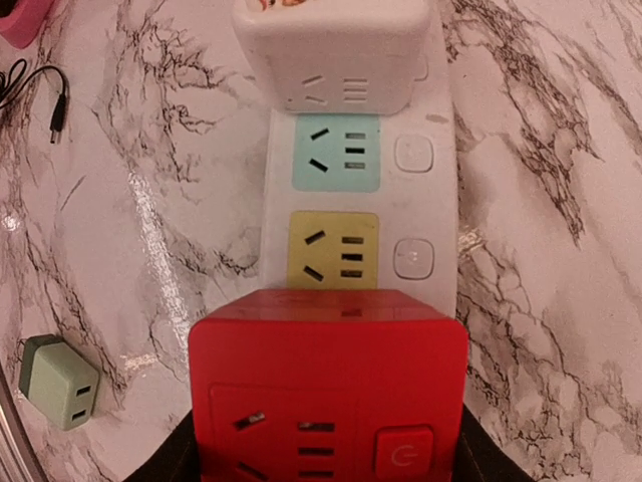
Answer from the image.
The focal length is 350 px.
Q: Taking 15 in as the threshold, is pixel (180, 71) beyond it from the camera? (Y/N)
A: N.
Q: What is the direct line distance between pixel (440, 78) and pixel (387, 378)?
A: Approximately 126 mm.
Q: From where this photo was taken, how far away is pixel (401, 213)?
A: Approximately 129 mm.
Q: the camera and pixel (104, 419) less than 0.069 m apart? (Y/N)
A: N.
